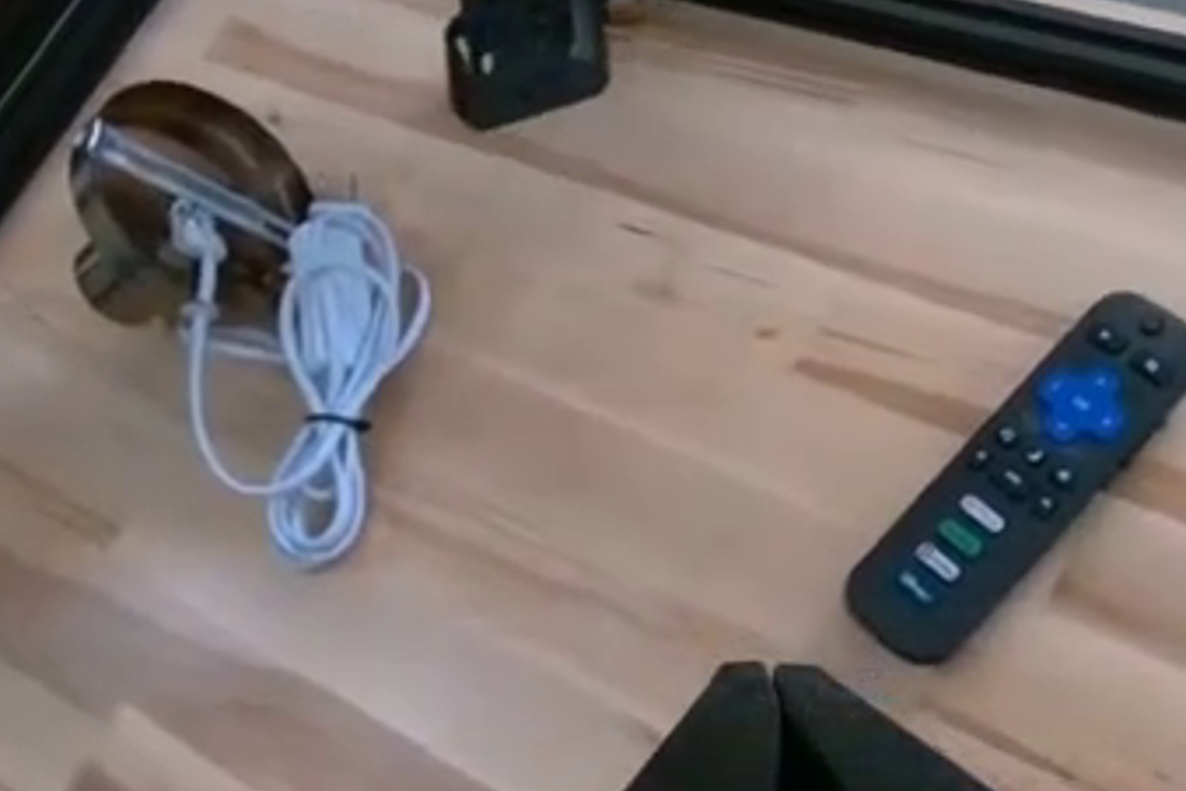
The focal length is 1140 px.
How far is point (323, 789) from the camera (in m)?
0.404
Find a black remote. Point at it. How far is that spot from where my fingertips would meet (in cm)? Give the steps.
Where the fingertips would meet: pixel (784, 711), depth: about 10.9 cm
Black remote: pixel (1086, 411), depth: about 35.8 cm
Forward = object depth - fingertip depth = 35.8 - 10.9 = 24.9 cm
Right of the fingertips: about 11.9 cm
Down from the fingertips: about -5.2 cm
Straight-line distance = sqrt(forward^2 + right^2 + down^2) = sqrt(24.9^2 + 11.9^2 + (-5.2)^2) = 28.1 cm
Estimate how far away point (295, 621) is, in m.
0.431
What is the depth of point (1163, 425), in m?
0.371
